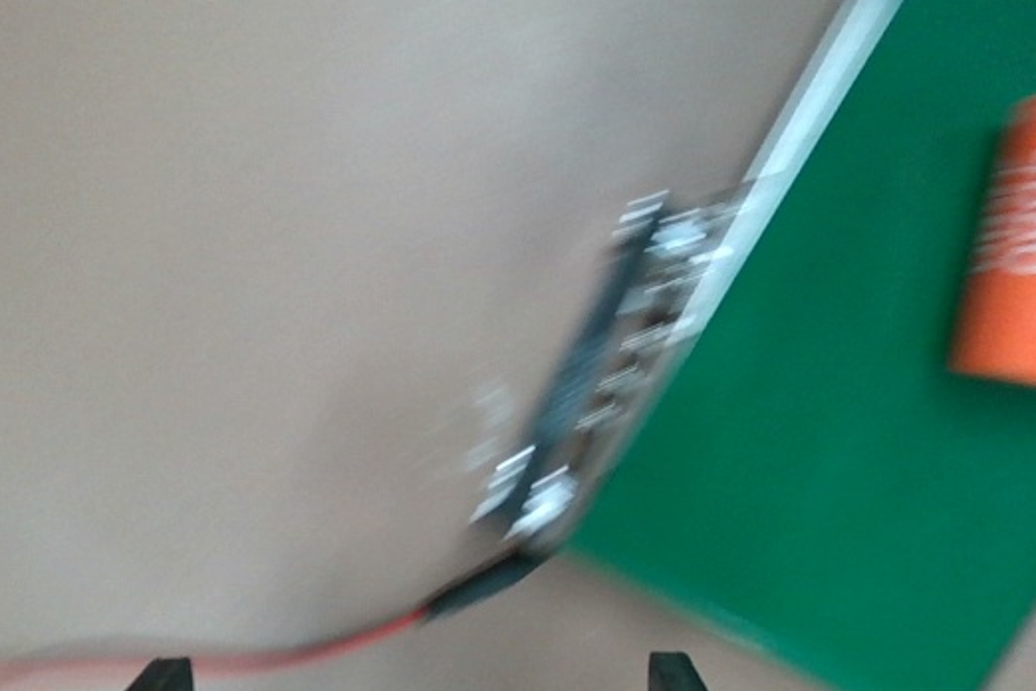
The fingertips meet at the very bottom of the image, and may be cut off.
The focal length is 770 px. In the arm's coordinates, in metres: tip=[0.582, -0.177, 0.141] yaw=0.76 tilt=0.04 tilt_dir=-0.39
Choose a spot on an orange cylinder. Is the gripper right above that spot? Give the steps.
Orange cylinder: at (1031, 322)
Spot straight below the gripper: (442, 487)
Gap right in the picture ≈ 0.178 m
Gap up in the picture ≈ 0.068 m
Picture right, in the arm's axes = (cos(yaw), sin(yaw)) = (cos(0.76), sin(0.76)) = (0.725, 0.689)
Picture up, in the arm's axes = (-sin(yaw), cos(yaw)) = (-0.689, 0.725)
Move = gap right · picture right + gap up · picture up = 0.178 · (0.725, 0.689) + 0.068 · (-0.689, 0.725) = (0.082, 0.172) m
New position = tip + move = (0.582, -0.177) + (0.082, 0.172) = (0.664, -0.005) m
Length of the move = √(0.082² + 0.172²) = 0.191 m
Lined up (within 0.02 m)? 0.191 ≥ 0.02, so no
